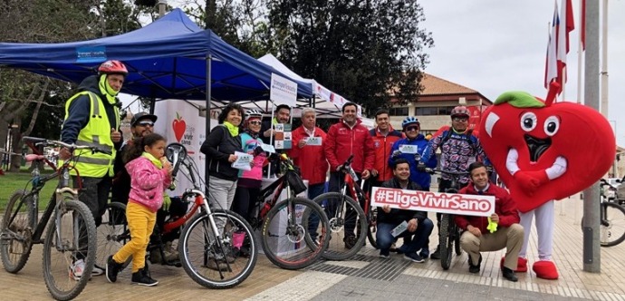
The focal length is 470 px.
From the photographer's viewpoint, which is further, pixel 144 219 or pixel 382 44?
pixel 382 44

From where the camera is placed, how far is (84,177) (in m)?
4.27

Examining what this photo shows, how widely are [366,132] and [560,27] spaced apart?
3045 mm

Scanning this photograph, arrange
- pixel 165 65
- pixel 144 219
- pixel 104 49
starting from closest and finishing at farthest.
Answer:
pixel 144 219 → pixel 104 49 → pixel 165 65

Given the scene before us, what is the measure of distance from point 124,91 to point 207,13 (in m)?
12.7

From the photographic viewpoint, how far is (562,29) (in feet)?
21.2

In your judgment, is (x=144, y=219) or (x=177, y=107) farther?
(x=177, y=107)

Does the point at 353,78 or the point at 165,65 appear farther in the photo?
the point at 353,78

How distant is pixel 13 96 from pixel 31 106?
587 inches

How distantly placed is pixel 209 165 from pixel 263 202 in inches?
35.4

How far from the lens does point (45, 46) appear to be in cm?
529

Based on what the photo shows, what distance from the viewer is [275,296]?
414 cm

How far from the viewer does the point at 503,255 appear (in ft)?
21.7

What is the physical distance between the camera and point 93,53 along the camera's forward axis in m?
5.00

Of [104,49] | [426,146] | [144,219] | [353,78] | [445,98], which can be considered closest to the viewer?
[144,219]

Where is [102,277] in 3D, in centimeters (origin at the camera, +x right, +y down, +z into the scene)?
(-202, 123, 457)

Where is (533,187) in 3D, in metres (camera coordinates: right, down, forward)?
(2.45, 0.41, 5.25)

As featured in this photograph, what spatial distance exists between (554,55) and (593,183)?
2429 mm

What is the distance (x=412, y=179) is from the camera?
6426mm

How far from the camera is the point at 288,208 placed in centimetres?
524

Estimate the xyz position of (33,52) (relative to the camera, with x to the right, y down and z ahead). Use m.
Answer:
(-3.12, -1.10, 5.31)

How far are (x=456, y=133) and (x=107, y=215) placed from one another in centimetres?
420

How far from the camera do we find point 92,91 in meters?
4.35
